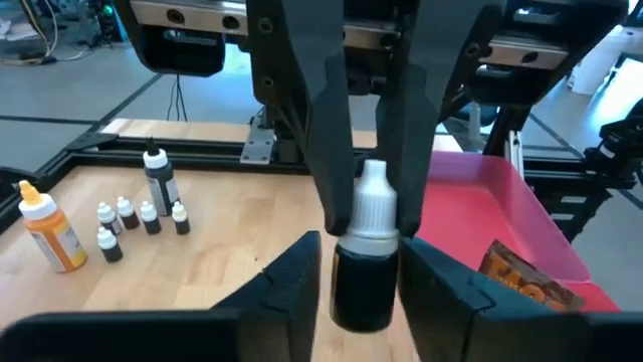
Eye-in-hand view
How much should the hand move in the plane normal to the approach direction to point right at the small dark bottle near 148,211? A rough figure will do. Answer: Move the gripper 0.24 m left and 0.12 m down.
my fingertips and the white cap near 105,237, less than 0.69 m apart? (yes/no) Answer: yes
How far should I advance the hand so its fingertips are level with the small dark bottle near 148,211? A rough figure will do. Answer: Something like 0.28 m.
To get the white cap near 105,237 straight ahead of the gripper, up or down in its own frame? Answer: For pointing at the white cap near 105,237, the required vertical shift in the end effector's frame is down.
